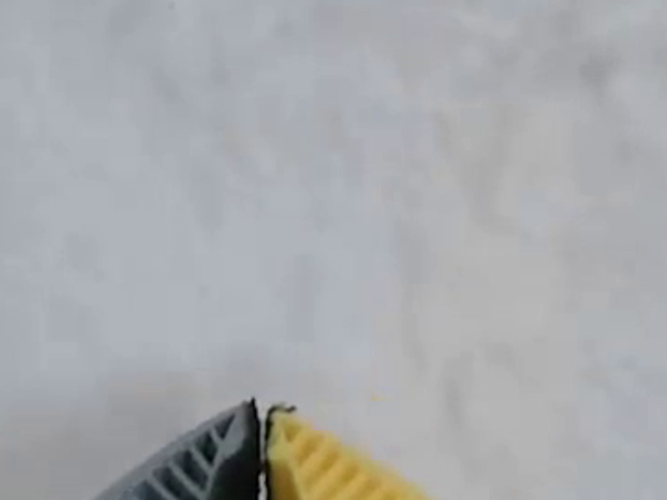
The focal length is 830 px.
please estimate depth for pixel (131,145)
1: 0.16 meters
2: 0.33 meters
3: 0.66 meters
1
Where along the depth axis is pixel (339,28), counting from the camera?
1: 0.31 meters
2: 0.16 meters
2
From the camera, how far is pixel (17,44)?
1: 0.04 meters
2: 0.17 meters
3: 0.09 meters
2
